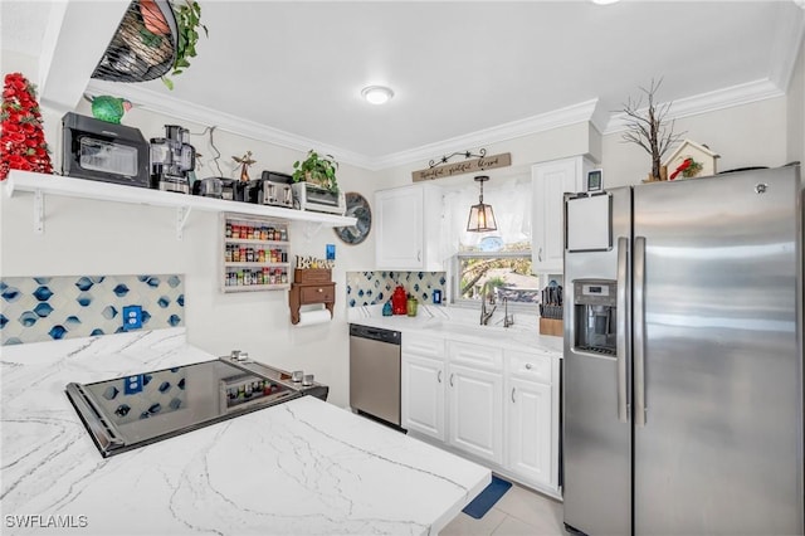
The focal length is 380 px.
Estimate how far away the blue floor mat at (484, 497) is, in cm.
230.7
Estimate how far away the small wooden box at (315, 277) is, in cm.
296.7
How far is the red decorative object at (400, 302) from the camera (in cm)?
363.9
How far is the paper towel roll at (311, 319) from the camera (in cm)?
297.7
